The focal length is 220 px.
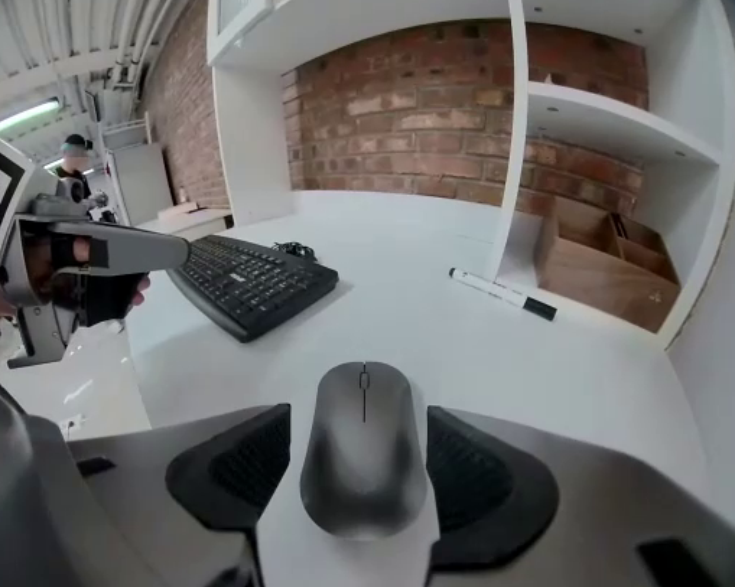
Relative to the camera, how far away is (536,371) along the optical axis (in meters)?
0.160

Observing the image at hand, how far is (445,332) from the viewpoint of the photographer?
207 millimetres

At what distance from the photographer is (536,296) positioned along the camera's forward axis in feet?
0.808

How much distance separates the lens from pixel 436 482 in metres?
0.073

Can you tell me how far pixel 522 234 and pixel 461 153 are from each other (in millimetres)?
246

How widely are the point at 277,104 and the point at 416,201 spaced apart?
1.920ft

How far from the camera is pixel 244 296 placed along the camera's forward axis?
0.730 feet

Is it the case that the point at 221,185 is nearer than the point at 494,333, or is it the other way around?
the point at 494,333

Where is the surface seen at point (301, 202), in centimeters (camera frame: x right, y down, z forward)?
(-23.5, -32.9, 73.0)

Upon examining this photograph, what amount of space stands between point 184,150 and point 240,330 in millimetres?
2145

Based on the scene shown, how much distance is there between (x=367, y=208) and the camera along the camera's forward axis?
60.0 cm

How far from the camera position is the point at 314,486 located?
0.079 meters

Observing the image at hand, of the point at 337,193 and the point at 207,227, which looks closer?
the point at 337,193

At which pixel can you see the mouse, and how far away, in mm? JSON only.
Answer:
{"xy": [361, 440], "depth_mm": 97}

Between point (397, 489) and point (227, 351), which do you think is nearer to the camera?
point (397, 489)

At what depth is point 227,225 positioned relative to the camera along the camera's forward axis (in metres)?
1.070

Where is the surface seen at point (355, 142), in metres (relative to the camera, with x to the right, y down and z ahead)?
(-0.030, -0.471, 0.600)

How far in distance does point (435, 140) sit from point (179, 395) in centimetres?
67.9
